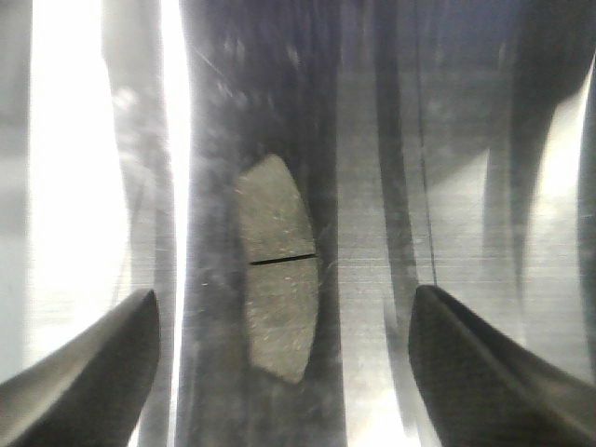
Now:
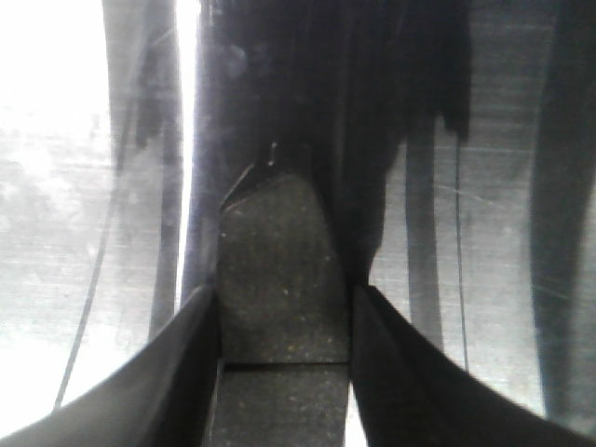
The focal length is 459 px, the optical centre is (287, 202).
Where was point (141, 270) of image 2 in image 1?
[194, 214]
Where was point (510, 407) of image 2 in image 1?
on the gripper
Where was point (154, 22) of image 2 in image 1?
[201, 76]
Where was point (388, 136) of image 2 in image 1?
[333, 131]
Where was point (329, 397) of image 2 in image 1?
[307, 275]
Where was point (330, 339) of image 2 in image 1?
[304, 241]
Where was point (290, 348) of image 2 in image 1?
[281, 249]
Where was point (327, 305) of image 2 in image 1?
[303, 222]
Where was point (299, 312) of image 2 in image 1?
[287, 227]
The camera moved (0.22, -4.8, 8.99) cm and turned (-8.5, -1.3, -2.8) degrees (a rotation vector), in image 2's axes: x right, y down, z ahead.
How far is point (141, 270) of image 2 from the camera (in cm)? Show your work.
Same point in image 1: (194, 214)
Lens distortion: small
Without the rotation = (194, 214) rotated by (8.5, 1.3, 2.8) degrees = (205, 141)
Parallax in y = 141 − 270 = -129 px
Pixels from centre = 141 − 202 = -61 px
Depth = (focal length × move down − pixels from centre × move ahead) ÷ parallax = (459 × (-4.8) − (-61) × 8.99) ÷ (-129) = (-2203.2 − (-548.39)) ÷ (-129) = -1654.81 ÷ (-129) = 12.8 cm
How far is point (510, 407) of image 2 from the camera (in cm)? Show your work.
Same point in image 1: it moves with the camera, so can't triangulate
Estimated depth ≈ 6.8 cm
